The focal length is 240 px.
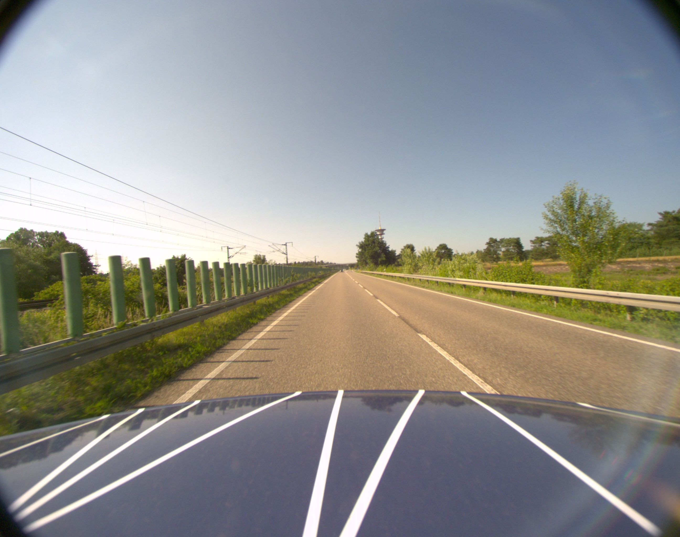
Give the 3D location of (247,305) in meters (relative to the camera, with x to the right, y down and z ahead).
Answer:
(-3.43, 1.27, 8.71)

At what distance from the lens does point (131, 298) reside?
7.70 m

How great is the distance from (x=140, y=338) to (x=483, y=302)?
11351mm

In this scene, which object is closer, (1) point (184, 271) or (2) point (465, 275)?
(1) point (184, 271)

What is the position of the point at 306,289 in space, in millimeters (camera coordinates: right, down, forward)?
(-2725, 1419, 18696)

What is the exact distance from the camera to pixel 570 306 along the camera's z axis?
358 inches

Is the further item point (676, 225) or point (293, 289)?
point (676, 225)

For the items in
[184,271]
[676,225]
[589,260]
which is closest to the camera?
[184,271]

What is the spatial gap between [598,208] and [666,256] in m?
74.1

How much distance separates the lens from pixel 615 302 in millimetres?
5993

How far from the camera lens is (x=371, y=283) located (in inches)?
930

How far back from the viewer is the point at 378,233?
234 feet

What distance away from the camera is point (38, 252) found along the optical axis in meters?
70.1

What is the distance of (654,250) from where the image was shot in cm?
6193

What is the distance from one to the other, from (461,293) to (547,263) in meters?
67.1

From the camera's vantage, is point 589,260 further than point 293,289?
No

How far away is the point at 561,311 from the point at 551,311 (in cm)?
42

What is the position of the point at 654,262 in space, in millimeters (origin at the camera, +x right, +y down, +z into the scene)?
(66350, -1954, 50655)

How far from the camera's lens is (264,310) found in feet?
31.7

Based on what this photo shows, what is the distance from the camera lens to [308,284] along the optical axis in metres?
24.8

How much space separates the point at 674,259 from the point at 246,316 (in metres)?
84.2

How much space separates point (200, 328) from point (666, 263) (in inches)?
3254

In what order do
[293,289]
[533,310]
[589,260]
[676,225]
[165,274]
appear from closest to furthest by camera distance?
[165,274]
[533,310]
[589,260]
[293,289]
[676,225]
